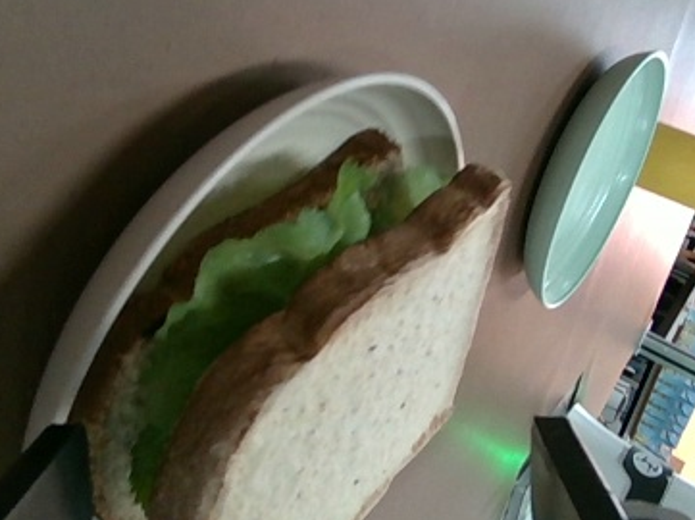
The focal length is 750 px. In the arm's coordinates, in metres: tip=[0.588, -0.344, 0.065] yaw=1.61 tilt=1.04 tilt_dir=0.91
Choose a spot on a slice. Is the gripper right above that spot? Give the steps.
Slice: at (307, 416)
Going straight down, the gripper lands at: (274, 407)
Gap right in the picture: about 0.009 m
Gap up in the picture: about -0.015 m
Picture right, in the arm's axes = (cos(yaw), sin(yaw)) = (cos(1.61), sin(1.61)) = (-0.039, 0.999)
Picture up, in the arm's axes = (-sin(yaw), cos(yaw)) = (-0.999, -0.039)
Move = gap right * picture right + gap up * picture up = 0.009 * (-0.039, 0.999) + (-0.015) * (-0.999, -0.039) = (0.015, 0.010) m
New position = tip + move = (0.588, -0.344) + (0.015, 0.010) = (0.603, -0.334) m
Length of the move = sqrt(0.015^2 + 0.010^2) = 0.018 m
Lined up (within 0.02 m)? 0.018 < 0.02, so yes
